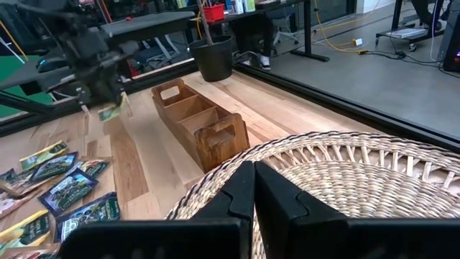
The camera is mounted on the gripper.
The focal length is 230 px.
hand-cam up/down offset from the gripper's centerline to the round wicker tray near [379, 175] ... down 84 mm
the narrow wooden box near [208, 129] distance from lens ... 314 mm
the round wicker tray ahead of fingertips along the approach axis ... 129 mm
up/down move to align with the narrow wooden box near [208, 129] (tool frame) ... down 54 mm
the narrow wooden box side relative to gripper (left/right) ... left
